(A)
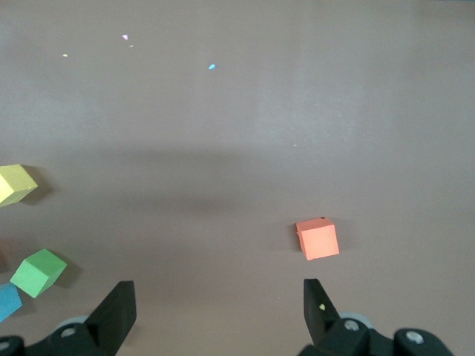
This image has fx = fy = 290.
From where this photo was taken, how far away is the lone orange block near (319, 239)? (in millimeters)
537 millimetres
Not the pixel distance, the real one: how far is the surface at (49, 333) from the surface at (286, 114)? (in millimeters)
720 millimetres
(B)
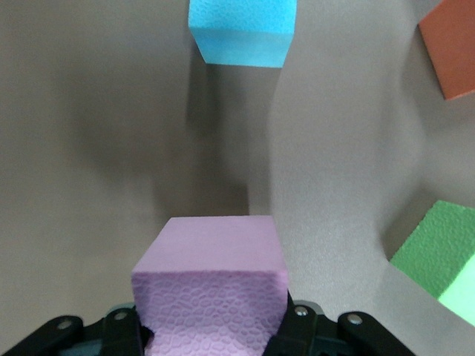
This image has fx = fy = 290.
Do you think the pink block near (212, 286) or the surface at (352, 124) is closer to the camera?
the pink block near (212, 286)
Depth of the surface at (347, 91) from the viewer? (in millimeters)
212 millimetres
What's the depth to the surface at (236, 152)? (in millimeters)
218 millimetres
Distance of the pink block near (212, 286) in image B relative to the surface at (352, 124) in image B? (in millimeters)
165 millimetres
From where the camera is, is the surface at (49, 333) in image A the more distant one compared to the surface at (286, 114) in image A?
yes
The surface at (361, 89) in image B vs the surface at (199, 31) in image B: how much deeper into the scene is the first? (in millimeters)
49 millimetres
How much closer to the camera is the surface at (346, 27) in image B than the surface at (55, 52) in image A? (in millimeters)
348 millimetres
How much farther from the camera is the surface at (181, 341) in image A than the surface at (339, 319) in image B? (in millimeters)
533 millimetres
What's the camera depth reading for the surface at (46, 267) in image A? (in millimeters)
578 millimetres
